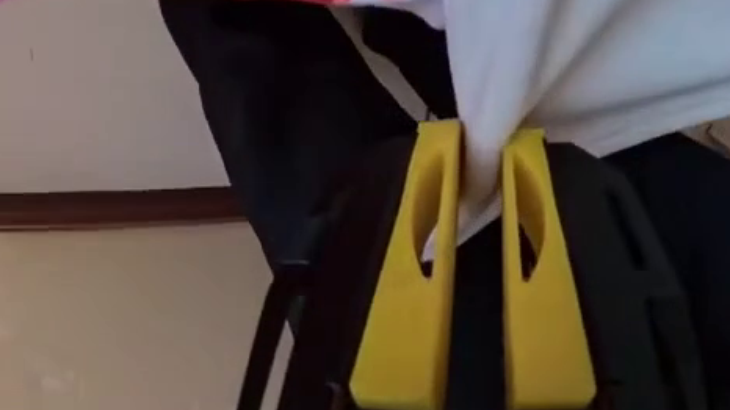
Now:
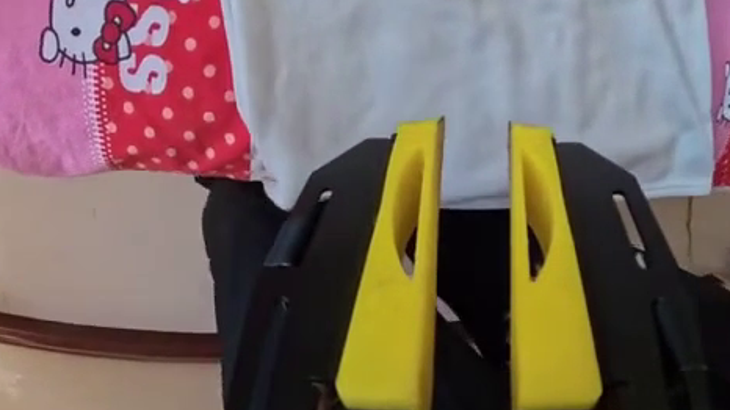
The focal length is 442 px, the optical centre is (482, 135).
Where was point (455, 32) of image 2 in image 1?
out of view
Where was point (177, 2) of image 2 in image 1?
out of view
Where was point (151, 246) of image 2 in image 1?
[101, 93]
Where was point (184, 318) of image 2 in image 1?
[141, 177]
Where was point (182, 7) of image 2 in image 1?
out of view
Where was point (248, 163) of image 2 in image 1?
out of view
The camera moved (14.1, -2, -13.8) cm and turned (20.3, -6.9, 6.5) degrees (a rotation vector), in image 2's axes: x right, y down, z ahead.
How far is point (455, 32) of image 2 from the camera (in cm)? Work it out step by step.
Match in image 1: out of view, so can't triangulate
Estimated depth ≈ 30.8 cm
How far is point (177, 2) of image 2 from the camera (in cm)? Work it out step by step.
Match in image 1: out of view, so can't triangulate
Estimated depth ≈ 22.5 cm
